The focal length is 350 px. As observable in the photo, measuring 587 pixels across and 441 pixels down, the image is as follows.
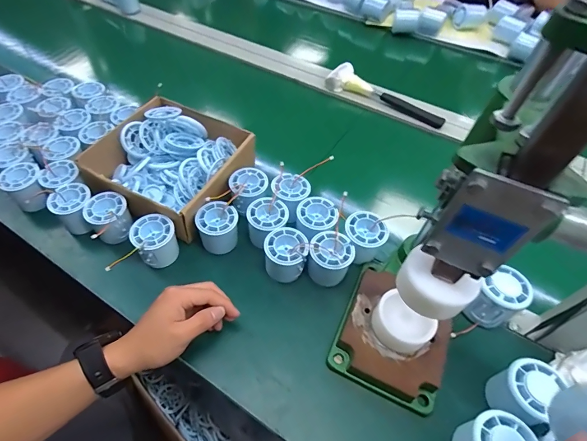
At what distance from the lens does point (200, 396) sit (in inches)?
28.33

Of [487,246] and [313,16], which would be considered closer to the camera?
[487,246]

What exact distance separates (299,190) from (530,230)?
30.9 cm

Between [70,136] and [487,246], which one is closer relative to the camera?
[487,246]

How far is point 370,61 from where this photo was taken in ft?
3.48

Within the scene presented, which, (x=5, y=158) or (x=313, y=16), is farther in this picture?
(x=313, y=16)

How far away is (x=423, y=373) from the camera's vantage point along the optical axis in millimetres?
388

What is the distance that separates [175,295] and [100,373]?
106mm

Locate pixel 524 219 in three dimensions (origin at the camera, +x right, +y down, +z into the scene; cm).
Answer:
(14.2, 0.0, 23.3)

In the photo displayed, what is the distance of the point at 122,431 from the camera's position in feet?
1.70

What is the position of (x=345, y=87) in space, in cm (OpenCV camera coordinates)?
(10.6, -27.9, 75.4)

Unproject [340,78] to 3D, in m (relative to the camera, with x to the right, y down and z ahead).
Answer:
(0.094, -0.291, 0.739)

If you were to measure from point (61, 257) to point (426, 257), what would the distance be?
46.3 cm

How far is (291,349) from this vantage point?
1.414ft

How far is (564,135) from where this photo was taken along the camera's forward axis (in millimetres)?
193

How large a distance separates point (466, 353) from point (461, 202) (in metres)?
0.28

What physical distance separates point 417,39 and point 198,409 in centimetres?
103.1

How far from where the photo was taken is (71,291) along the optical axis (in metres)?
1.23

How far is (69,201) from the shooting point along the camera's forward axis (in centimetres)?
46.8

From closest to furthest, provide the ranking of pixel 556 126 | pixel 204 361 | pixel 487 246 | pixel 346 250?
pixel 556 126, pixel 487 246, pixel 204 361, pixel 346 250

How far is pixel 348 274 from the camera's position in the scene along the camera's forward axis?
0.49 meters

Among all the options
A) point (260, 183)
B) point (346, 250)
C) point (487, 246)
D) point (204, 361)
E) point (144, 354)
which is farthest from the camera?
point (260, 183)

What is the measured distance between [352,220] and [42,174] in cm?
44.6
